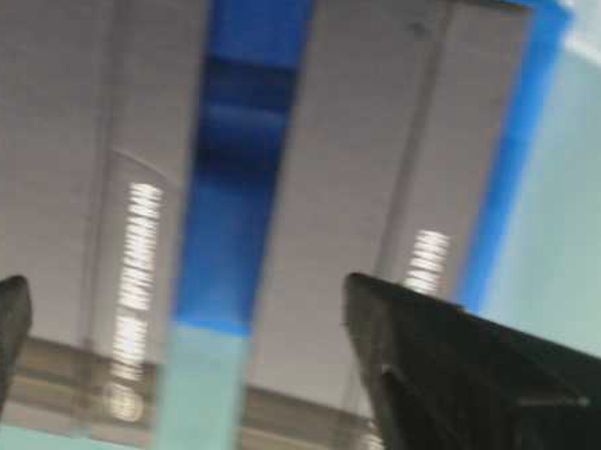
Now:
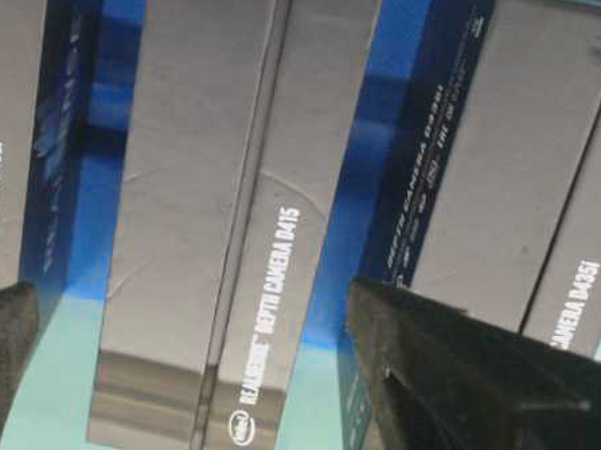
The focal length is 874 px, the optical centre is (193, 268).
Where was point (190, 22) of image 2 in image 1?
[34, 6]
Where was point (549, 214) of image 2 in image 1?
[387, 184]
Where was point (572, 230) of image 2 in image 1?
[410, 200]
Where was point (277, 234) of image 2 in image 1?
[132, 209]
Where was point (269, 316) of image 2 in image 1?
[138, 292]
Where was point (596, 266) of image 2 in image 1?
[436, 235]
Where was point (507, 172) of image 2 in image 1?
[344, 145]
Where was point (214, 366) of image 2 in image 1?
[87, 340]
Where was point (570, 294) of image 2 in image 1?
[412, 262]
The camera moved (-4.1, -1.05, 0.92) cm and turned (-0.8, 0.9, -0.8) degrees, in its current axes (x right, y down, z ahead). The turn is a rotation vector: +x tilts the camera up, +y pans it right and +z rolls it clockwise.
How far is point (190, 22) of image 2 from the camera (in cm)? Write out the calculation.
In image 1: (34, 6)
Lens distortion: small
Without the rotation = (34, 6) rotated by (0.8, -0.9, 0.8) degrees = (23, -10)
Shift in x = 23 − 190 = -167 px
Pixels from centre = 23 − 193 = -170 px
Depth = (focal length × move right − pixels from centre × move ahead) / shift = (874 × (-4.1) − (-170) × 0.92) / (-167) = (-3583.4 − (-156.4)) / (-167) = -3427 / (-167) = 20.5 cm
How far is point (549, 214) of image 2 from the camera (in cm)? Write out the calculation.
In image 1: (387, 184)
Lens distortion: small
Without the rotation = (387, 184) rotated by (0.8, -0.9, 0.8) degrees = (374, 175)
Shift in x = 374 − 549 = -175 px
Pixels from centre = 374 − 193 = 181 px
Depth = (focal length × move right − pixels from centre × move ahead) / shift = (874 × (-4.1) − 181 × 0.92) / (-175) = (-3583.4 − 166.52) / (-175) = -3749.92 / (-175) = 21.4 cm
